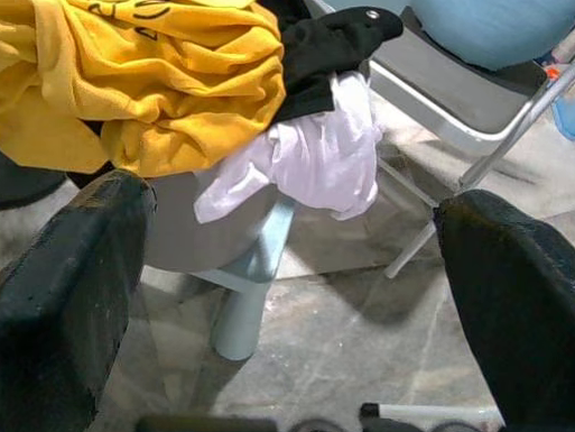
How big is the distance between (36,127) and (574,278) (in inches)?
13.83

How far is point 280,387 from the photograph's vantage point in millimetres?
848

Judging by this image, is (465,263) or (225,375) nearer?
(465,263)

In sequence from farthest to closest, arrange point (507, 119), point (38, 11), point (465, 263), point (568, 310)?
point (507, 119)
point (38, 11)
point (465, 263)
point (568, 310)

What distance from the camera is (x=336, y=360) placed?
0.903 metres

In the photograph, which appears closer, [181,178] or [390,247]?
[181,178]

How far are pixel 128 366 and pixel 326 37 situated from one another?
65.3cm

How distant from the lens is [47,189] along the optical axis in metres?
0.920

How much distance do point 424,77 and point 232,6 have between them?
0.520 metres

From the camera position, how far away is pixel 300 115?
35.4 cm

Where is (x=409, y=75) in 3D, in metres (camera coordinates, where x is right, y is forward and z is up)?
(0.206, 0.769, 0.237)

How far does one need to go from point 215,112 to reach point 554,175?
1319mm

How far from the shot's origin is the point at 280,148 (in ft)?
1.156

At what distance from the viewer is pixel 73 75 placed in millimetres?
294

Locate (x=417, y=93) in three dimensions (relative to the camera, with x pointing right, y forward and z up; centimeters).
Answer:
(21.4, 75.0, 20.1)

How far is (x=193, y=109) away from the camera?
333 mm

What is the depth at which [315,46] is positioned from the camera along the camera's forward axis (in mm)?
398

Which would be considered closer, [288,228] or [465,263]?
[465,263]

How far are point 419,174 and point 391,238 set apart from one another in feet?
0.743

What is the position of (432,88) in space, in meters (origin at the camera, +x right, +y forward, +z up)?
(0.242, 0.765, 0.214)

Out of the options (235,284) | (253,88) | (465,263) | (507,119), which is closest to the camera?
(465,263)

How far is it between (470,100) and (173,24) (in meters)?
0.606

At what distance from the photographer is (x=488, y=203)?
90mm
